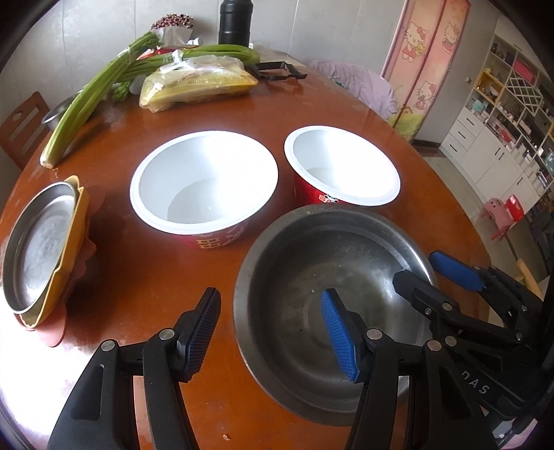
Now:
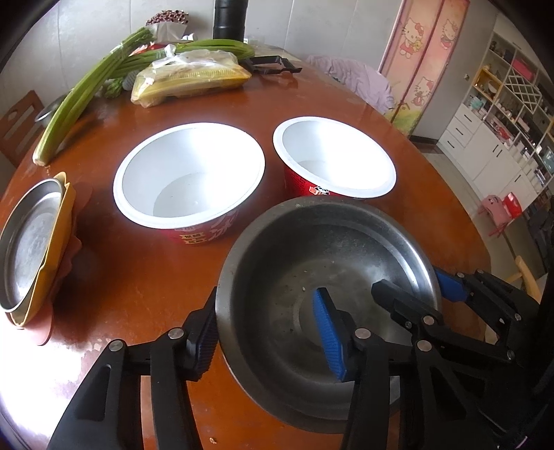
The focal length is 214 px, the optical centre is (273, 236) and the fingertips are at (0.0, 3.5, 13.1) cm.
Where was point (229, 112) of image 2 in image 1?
[238, 119]
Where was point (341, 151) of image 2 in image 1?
[347, 159]
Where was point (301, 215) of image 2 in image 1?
[311, 221]
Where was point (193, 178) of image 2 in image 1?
[205, 184]
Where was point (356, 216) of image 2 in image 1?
[363, 222]
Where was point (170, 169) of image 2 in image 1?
[184, 175]
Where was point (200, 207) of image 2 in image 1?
[214, 212]
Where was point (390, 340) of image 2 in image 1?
[399, 340]
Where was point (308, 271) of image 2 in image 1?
[317, 275]
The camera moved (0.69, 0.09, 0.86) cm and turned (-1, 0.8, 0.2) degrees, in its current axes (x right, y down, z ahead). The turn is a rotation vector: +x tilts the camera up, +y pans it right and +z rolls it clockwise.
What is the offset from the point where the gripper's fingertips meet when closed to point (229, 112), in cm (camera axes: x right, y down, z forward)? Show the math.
Match in image 1: (238, 119)
Lens distortion: too large to triangulate
Depth ≈ 27.1 cm
Right of the camera ≈ -6.4 cm
Down from the camera ≈ -18.2 cm
Offset = (right, down, depth) - fingertips = (-6.4, -18.2, 27.1) - (0.0, 3.5, 13.1) = (-6.4, -21.7, 14.0) cm
Between the fingers? no
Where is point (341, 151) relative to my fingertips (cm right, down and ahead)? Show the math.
Match in image 1: (347, 159)
Lens distortion: small
With the camera's turn undone = (347, 159) rotated by (1, -0.8, -0.2) degrees = (344, 155)
Disparity in y = 155 - 151 = 4 px, too small to triangulate
Depth ≈ 20.1 cm
Right of the camera ≈ 7.1 cm
Down from the camera ≈ -8.9 cm
Offset = (right, down, depth) - fingertips = (7.1, -8.9, 20.1) - (0.0, 3.5, 13.1) = (7.1, -12.4, 7.0) cm
Between the fingers? no
